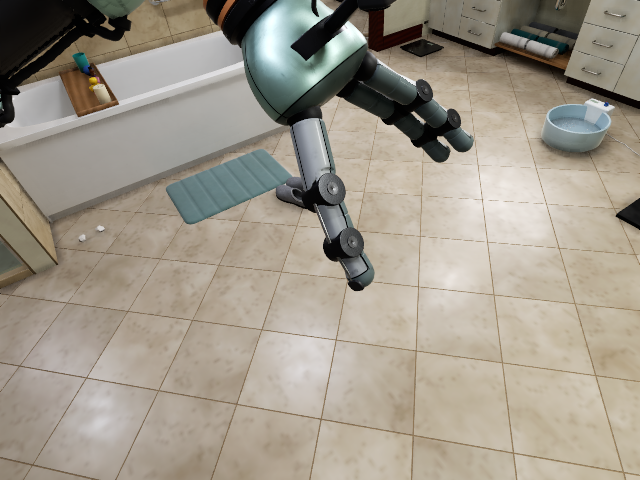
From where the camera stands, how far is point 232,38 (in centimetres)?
24.6

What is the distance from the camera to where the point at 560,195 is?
2.248m

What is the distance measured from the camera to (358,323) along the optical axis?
1.767m

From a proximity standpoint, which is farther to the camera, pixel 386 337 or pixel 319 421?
pixel 386 337

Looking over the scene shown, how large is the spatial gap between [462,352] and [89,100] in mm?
2342

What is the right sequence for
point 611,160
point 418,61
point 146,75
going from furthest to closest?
point 418,61 > point 146,75 > point 611,160

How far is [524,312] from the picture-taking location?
174.4cm

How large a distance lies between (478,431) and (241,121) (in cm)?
222.6

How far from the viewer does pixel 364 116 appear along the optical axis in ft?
9.889

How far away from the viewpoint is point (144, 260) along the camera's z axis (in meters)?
2.134

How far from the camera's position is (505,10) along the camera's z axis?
10.906 feet

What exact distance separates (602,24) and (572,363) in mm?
2431

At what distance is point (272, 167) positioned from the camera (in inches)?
103.26

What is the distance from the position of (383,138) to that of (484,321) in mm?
1518

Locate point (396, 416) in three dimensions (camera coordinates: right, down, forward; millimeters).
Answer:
(282, 651, 1480)

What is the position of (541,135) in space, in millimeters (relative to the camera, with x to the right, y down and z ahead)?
(1449, -683, 2623)

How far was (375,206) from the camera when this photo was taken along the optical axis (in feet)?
7.540

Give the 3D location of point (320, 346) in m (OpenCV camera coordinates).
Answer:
(0.002, 0.452, 1.703)

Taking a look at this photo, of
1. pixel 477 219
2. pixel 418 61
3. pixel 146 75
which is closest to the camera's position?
pixel 477 219

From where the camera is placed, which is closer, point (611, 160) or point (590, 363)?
point (590, 363)

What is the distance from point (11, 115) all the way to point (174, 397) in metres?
1.549

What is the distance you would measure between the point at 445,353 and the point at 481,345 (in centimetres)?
15.6

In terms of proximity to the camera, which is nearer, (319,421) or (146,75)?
(319,421)
